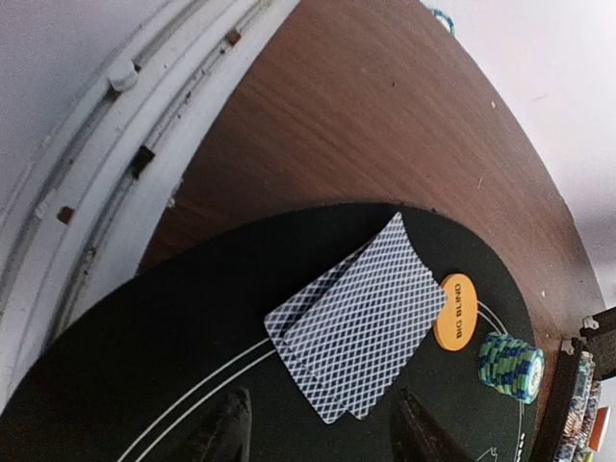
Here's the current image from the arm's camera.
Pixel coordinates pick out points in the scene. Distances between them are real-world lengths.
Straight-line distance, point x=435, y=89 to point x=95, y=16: 9 inches.
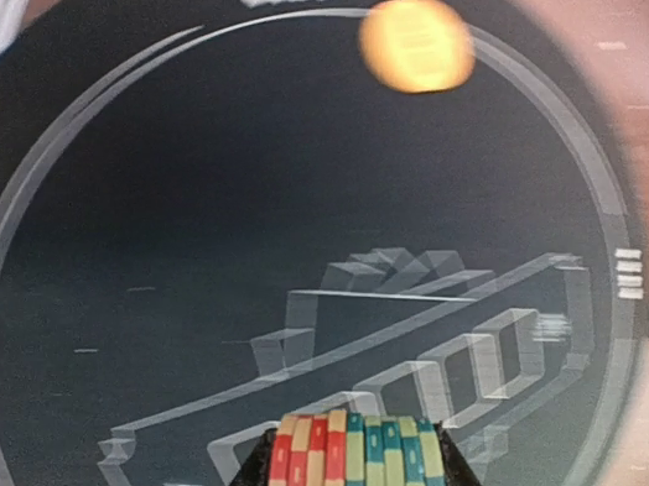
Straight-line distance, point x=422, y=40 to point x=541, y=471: 11 inches.
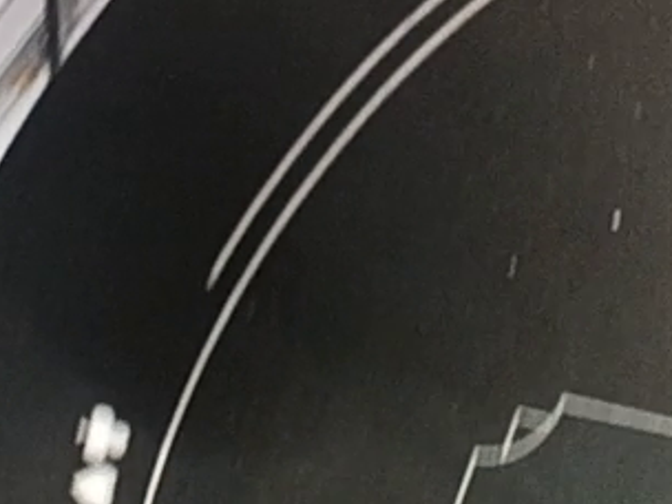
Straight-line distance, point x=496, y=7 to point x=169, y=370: 3 inches.
